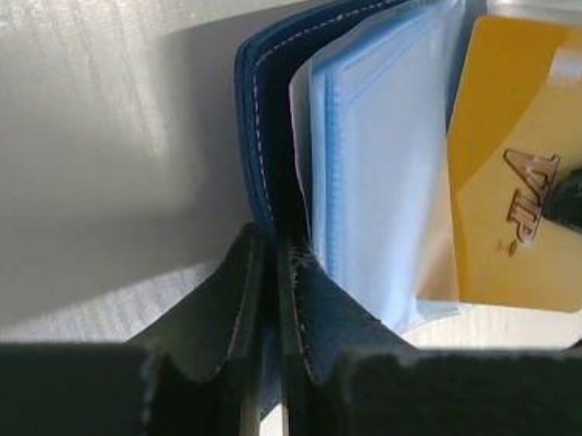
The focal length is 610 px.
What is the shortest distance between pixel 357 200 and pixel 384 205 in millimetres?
12

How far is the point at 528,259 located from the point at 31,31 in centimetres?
14.2

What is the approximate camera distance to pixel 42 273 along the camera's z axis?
126mm

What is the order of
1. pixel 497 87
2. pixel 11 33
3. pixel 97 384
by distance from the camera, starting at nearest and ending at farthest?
pixel 97 384, pixel 11 33, pixel 497 87

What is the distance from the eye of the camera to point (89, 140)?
11.9cm

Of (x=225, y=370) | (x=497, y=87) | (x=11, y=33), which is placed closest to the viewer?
(x=225, y=370)

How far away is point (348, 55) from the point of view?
0.382ft

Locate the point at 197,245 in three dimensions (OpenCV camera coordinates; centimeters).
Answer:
(-2.1, 0.6, 14.4)

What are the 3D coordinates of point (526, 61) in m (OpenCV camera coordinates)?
(0.060, -0.039, 0.147)

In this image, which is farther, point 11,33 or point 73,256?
point 73,256

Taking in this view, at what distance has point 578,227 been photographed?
16.2 centimetres

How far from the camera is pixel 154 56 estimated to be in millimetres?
119

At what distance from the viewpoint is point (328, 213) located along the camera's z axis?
0.128m

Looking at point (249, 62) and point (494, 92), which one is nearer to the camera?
point (249, 62)

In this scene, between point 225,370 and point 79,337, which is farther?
point 79,337

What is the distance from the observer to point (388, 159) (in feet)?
0.455

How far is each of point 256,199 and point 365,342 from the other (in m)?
0.058

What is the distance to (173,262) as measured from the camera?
0.142 meters

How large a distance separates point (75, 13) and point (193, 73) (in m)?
0.027

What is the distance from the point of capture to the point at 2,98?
10.7cm

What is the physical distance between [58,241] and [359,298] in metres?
0.070

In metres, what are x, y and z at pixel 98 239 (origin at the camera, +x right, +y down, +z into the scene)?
(-0.041, 0.004, 0.129)

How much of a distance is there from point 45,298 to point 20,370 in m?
0.104
